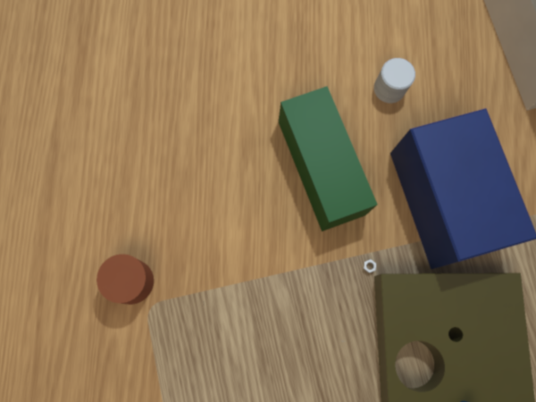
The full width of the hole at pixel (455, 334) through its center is 1.1 centimeters.
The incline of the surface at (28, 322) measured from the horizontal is 0°.
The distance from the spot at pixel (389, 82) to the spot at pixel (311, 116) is 7.8 centimeters.
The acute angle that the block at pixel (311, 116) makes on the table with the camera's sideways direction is 70°.
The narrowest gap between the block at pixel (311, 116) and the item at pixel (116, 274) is 14.6 centimeters.
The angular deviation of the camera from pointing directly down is 13°.
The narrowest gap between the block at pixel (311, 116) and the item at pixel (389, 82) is 5.1 centimeters.
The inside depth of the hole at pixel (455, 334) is 1.7 centimeters.
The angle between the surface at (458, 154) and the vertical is 90°.
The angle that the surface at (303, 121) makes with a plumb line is 90°.
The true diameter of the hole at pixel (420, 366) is 3.8 centimeters.
